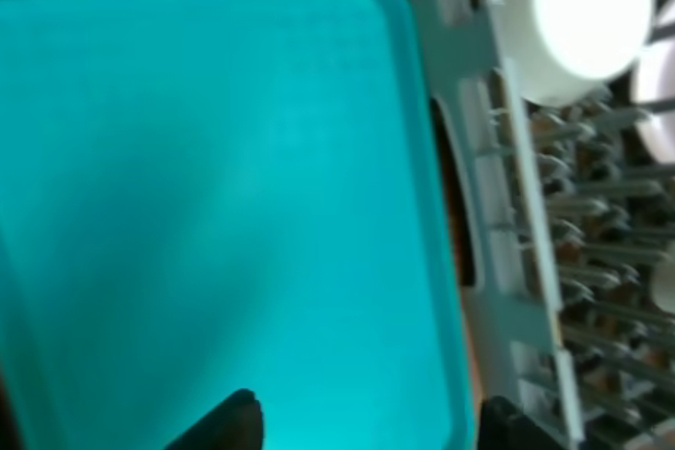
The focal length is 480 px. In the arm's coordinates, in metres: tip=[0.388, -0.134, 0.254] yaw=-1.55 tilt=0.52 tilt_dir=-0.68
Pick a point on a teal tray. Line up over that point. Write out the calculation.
Teal tray: at (180, 131)
Going straight down, the gripper lands at: (244, 268)
Error right in the picture ≈ -0.041 m
Error up in the picture ≈ 0.092 m
Picture right, in the arm's axes = (cos(yaw), sin(yaw)) = (cos(-1.55), sin(-1.55)) = (0.021, -1.000)
Picture up, in the arm's axes = (-sin(yaw), cos(yaw)) = (1.000, 0.021)
Move = error right × picture right + error up × picture up = -0.041 × (0.021, -1.000) + 0.092 × (1.000, 0.021) = (0.091, 0.043) m
Goal = tip + move = (0.388, -0.134) + (0.091, 0.043) = (0.479, -0.091) m
Distance to move = √(0.091² + 0.043²) = 0.101 m
Already lined up (within 0.02 m)? 0.101 ≥ 0.02, so no
